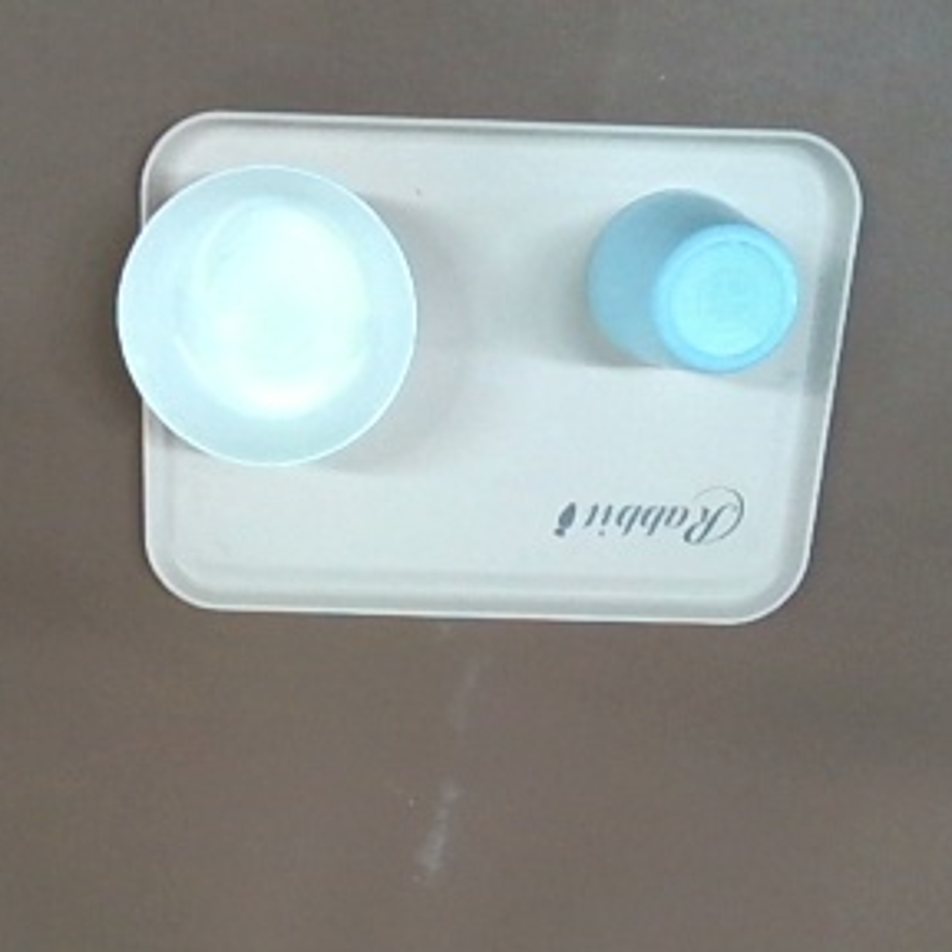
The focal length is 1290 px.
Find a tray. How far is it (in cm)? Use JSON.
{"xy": [553, 480], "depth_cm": 59.1}
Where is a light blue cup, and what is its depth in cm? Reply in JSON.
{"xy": [695, 289], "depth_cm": 47.7}
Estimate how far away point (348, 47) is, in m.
0.535
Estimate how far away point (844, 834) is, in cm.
64.7
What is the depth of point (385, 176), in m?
0.550
